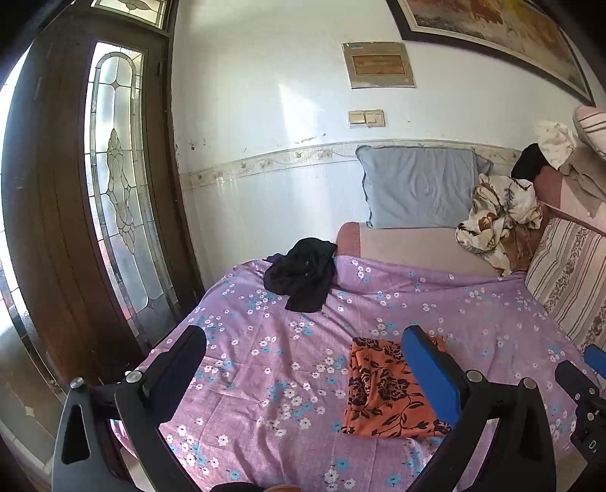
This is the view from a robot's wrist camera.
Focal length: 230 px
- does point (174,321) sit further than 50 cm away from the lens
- Yes.
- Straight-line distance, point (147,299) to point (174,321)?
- 22.1 cm.
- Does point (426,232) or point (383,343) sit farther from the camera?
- Point (426,232).
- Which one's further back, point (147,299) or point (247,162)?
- Point (247,162).
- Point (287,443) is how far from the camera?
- 32.3 cm.
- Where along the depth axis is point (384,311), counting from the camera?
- 70.4 cm.
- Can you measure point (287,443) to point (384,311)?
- 50.8 cm.
